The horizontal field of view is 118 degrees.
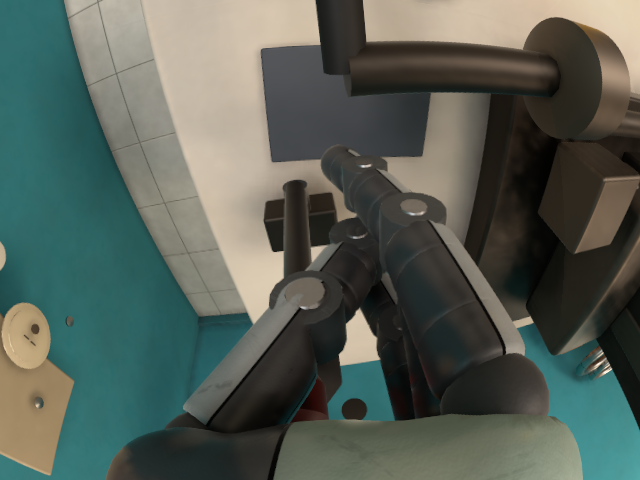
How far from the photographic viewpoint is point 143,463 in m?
0.033

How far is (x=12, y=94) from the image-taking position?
0.505 meters

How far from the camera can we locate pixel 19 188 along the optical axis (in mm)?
575

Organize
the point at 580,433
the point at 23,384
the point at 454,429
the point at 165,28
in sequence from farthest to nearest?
1. the point at 580,433
2. the point at 23,384
3. the point at 165,28
4. the point at 454,429

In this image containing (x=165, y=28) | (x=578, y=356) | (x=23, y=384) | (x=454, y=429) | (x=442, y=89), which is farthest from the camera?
(x=578, y=356)

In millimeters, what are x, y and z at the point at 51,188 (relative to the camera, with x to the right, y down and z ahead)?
(-843, -162, 713)

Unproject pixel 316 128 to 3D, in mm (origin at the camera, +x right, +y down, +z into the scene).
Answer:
(-4, -120, 322)

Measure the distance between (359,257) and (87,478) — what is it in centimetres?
114.1

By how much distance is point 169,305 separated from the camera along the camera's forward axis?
1.438 metres

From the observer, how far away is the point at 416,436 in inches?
1.27

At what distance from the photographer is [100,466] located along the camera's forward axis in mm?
648

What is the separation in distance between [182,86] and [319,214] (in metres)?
0.204

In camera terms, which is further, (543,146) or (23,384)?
(23,384)

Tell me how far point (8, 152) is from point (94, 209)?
0.435 metres

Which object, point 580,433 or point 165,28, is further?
point 580,433

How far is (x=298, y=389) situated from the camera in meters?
0.069

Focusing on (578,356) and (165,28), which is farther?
(578,356)

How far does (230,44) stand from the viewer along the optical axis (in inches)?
10.15

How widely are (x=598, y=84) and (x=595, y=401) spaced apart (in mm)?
1810

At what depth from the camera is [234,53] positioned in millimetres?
264

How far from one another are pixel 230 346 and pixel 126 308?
70.6 cm

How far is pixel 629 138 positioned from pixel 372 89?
45.2 centimetres

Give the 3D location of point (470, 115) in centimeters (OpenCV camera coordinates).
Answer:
(18.0, -14.9, 32.3)
